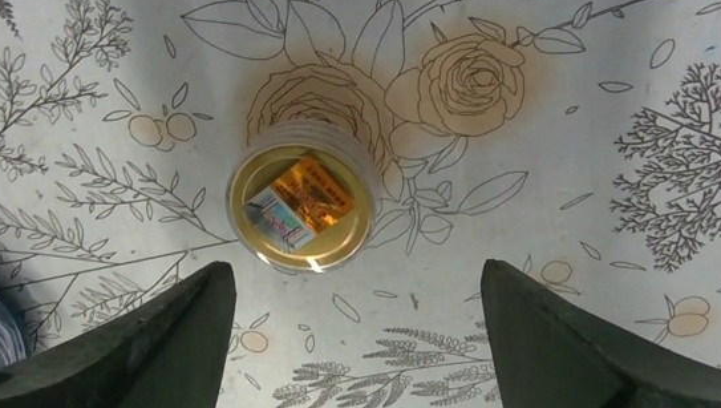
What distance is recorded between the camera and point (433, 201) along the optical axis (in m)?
0.159

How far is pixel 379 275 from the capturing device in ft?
0.567

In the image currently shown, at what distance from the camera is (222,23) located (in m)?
0.141

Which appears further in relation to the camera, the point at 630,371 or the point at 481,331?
the point at 481,331

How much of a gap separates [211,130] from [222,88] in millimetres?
13

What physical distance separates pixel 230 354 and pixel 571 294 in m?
0.112

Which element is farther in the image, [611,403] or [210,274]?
[210,274]

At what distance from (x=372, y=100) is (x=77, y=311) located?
0.125 m

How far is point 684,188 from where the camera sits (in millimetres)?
150

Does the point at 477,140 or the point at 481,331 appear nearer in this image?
the point at 477,140

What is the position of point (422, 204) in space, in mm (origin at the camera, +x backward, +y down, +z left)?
(-160, 0, -17)

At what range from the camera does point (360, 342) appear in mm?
186

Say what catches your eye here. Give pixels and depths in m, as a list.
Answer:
- small amber bottle (302, 210): 0.146 m

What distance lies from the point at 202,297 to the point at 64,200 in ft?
0.258

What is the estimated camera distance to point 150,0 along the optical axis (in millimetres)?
140

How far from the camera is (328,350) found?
0.189 m

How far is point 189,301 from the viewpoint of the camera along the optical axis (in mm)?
112

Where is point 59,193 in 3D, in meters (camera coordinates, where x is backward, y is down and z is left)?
(-0.170, -0.003, 0.090)
